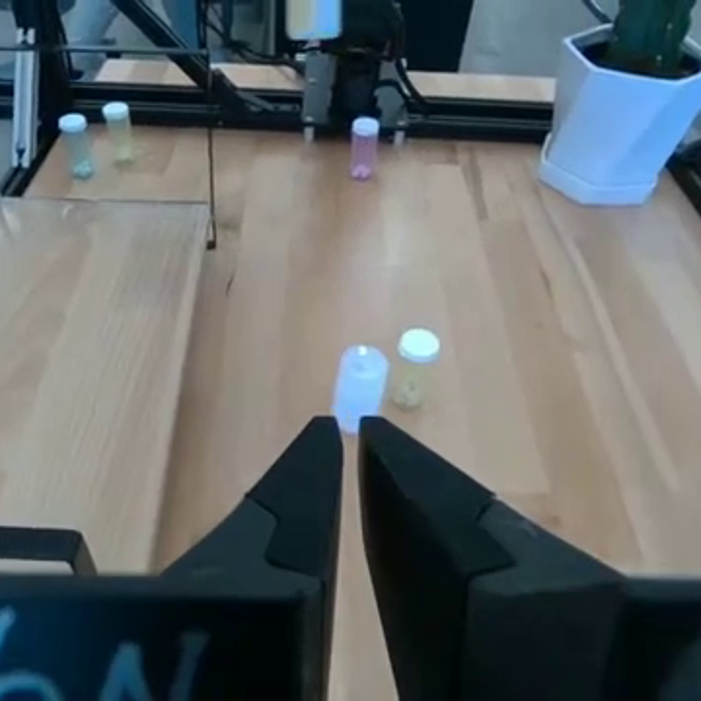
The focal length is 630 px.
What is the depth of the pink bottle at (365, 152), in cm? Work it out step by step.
Real size ≈ 6.5 cm
Endpoints: (365, 117), (365, 180)
Apparent size = 180 − 117 = 63 px
Distance = focal length × real size ÷ apparent size = 630 × 6.5 ÷ 63 = 65.0 cm
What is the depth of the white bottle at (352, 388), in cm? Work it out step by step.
Real size ≈ 3.3 cm
Endpoints: (335, 385), (382, 395)
Apparent size = √((382 − 335)² + (395 − 385)²) = 48 px
Distance = focal length × real size ÷ apparent size = 630 × 3.3 ÷ 48 = 43.3 cm
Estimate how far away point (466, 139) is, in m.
0.769
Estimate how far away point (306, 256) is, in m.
0.599
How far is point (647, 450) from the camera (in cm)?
45.2
